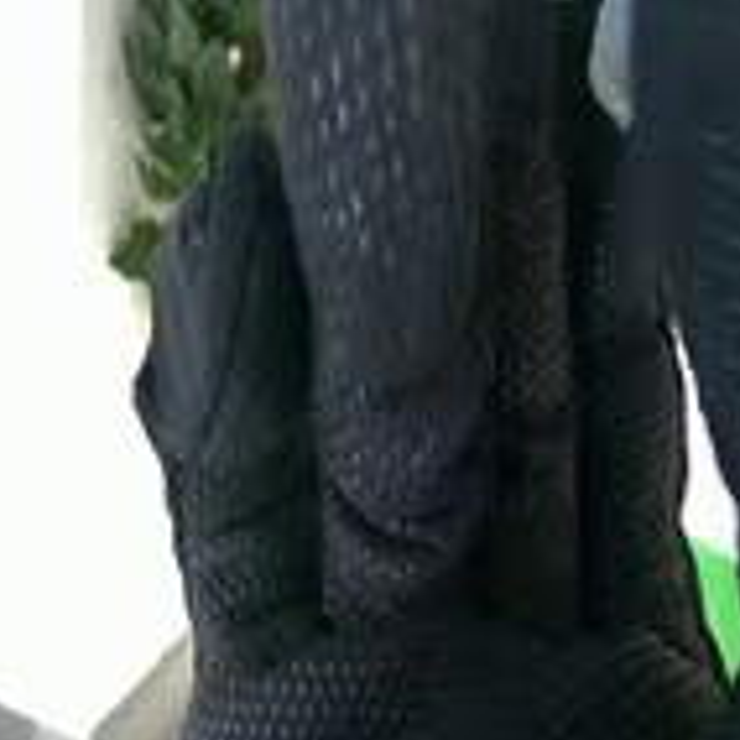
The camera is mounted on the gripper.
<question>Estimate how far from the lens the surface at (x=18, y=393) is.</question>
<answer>Its depth is about 1.81 m.</answer>
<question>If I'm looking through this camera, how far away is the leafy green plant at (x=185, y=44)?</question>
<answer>Close to 1.74 m.</answer>
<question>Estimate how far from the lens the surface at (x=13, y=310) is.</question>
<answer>It's 1.76 m away.</answer>
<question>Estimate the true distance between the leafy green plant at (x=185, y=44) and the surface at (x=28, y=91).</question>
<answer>Just about 0.38 m.</answer>
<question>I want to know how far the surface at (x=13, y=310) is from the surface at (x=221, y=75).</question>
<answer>I get 0.67 m.</answer>
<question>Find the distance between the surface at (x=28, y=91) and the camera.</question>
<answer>Roughly 1.62 m.</answer>
